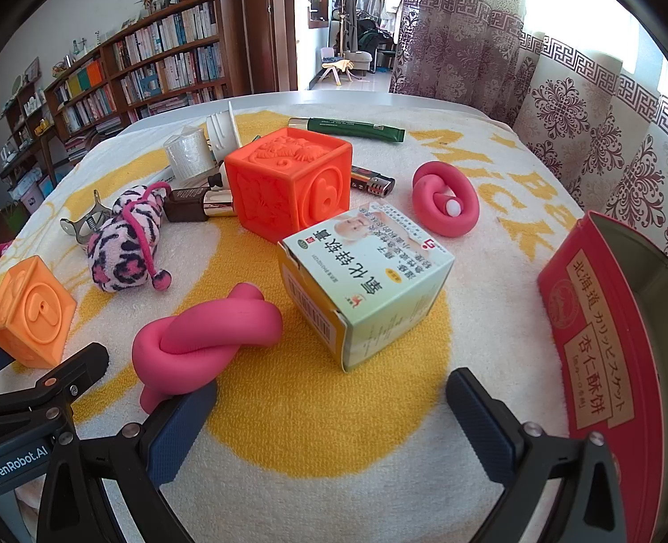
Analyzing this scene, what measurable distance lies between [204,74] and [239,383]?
1539 millimetres

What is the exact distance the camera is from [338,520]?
69 mm

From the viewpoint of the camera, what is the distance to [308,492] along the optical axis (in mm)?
77

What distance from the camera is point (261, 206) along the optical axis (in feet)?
0.47

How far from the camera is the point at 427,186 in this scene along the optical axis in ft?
0.56

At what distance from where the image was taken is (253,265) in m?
0.15

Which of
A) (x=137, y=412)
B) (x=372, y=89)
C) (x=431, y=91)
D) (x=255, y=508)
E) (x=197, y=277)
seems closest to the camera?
(x=255, y=508)

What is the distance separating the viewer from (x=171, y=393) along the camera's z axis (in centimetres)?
7.5

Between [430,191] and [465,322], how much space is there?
9.0 centimetres

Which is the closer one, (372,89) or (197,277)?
(197,277)

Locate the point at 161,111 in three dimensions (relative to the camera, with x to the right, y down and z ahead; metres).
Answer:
(-0.985, -0.953, 1.153)

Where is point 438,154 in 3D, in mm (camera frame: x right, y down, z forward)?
(107, -122, 250)

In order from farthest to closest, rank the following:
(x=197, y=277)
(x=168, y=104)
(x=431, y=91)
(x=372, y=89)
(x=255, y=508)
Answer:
(x=372, y=89), (x=168, y=104), (x=431, y=91), (x=197, y=277), (x=255, y=508)

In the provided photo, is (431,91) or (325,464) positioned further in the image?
(431,91)

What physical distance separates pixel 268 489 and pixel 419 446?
0.06m

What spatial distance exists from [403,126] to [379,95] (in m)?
0.20

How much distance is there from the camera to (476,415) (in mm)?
75

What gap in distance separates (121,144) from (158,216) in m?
0.39

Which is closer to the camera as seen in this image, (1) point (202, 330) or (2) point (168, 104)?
(1) point (202, 330)

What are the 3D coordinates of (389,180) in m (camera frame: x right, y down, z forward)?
(0.041, -0.068, 0.193)

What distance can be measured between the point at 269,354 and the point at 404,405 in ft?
0.21

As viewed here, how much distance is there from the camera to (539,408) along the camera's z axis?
0.304 feet

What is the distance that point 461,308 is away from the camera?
13.2 centimetres
